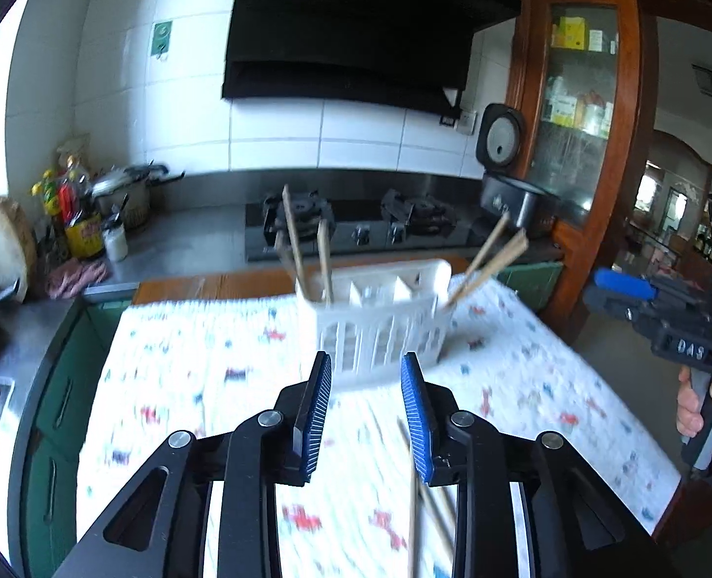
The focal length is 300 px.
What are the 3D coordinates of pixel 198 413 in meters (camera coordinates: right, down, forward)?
(-0.196, 0.153, 0.315)

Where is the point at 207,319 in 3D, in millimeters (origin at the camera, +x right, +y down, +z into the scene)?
(-249, 51, 464)

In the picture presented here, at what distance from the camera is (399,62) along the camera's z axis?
2.735 feet

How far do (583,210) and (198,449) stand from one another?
1346 millimetres

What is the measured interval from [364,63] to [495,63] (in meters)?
0.682

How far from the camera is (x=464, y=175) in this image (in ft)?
4.179

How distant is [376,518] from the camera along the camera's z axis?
234 millimetres

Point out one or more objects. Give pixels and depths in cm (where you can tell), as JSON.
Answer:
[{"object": "wooden glass-fronted cabinet", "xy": [584, 115]}, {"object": "caddy", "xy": [380, 312], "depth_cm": 31.3}, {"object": "loose chopsticks", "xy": [415, 508], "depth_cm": 24.3}]

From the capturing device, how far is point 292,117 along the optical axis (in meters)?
0.927

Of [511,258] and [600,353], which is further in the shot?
[600,353]

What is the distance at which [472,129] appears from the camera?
114.9 centimetres

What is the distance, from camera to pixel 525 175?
1151mm

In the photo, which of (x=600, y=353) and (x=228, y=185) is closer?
(x=228, y=185)

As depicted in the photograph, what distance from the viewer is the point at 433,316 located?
0.354 m

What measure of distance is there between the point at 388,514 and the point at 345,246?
2.121 ft

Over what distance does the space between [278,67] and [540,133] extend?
112.0 centimetres

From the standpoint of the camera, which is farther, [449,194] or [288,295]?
[449,194]

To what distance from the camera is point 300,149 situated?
3.299 feet
